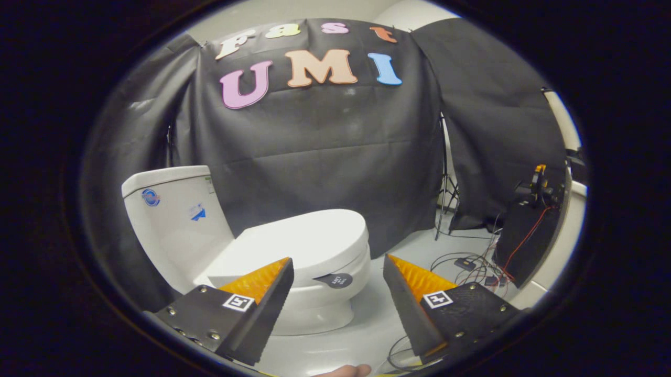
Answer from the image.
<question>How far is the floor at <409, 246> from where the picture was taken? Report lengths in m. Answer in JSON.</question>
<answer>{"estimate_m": 0.997}</answer>
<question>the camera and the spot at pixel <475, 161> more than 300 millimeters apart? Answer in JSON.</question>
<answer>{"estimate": true}</answer>
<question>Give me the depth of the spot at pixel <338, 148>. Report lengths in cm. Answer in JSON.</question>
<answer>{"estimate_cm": 77.6}</answer>
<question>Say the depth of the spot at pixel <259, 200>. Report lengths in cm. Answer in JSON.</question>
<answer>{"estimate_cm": 78.2}</answer>
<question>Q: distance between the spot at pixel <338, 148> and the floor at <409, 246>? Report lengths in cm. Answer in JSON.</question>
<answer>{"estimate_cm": 80.0}</answer>
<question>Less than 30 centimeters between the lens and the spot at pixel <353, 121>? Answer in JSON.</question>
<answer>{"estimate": false}</answer>
